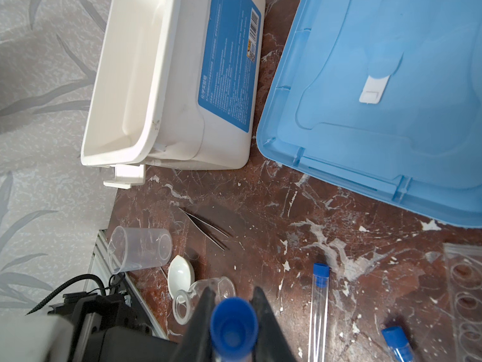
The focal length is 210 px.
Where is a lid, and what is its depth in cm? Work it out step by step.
Location: (234, 324)
Edges: (210, 328), (257, 328)
Apparent span = 257 - 210 = 47 px
Real span ~ 1.6 cm
Distance from the camera = focal length * real span / apparent span = 210 * 1.6 / 47 = 7.1 cm
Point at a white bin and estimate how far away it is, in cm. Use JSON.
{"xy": [165, 119], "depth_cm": 20.3}
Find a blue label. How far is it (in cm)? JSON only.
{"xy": [234, 22], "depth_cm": 28.7}
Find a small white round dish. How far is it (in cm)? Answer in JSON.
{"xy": [179, 270], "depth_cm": 37.2}
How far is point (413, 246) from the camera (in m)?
0.185
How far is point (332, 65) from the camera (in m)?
0.256
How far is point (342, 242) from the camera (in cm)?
22.4
